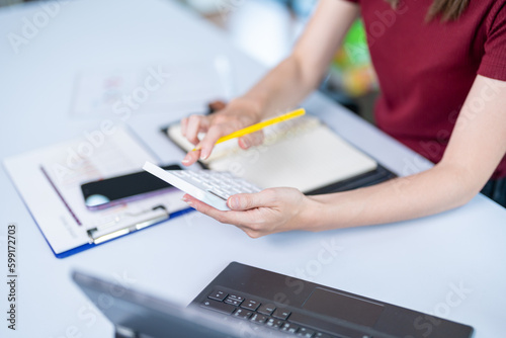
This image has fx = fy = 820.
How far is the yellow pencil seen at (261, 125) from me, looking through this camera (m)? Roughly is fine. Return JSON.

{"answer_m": 0.84}

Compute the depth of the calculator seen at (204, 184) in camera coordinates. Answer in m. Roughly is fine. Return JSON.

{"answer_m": 0.75}

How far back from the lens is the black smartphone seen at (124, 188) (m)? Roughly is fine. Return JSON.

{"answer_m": 0.84}

